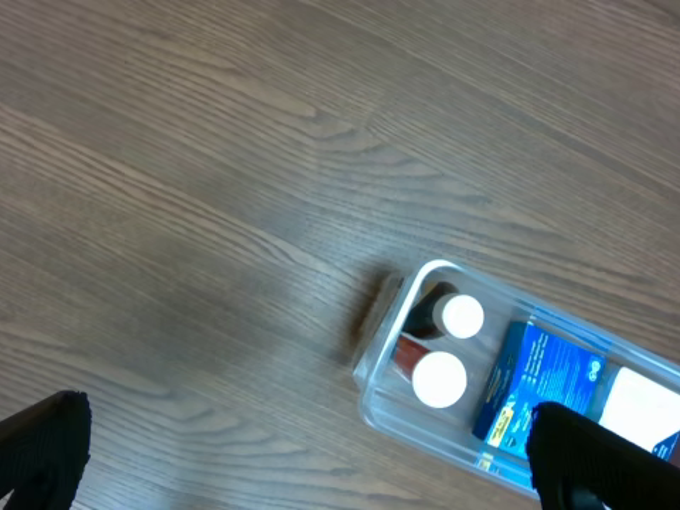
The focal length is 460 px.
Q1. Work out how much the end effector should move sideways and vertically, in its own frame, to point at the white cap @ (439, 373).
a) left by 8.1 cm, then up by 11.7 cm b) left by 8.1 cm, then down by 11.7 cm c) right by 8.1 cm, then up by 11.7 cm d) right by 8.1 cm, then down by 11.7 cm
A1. d

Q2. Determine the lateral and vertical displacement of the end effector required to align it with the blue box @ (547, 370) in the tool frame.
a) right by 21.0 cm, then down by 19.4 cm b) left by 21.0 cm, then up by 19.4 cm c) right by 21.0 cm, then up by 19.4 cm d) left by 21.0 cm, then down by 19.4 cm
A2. a

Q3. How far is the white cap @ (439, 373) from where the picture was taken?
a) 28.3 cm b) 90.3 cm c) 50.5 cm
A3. a

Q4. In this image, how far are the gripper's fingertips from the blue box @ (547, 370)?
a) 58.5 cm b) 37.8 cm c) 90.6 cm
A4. b

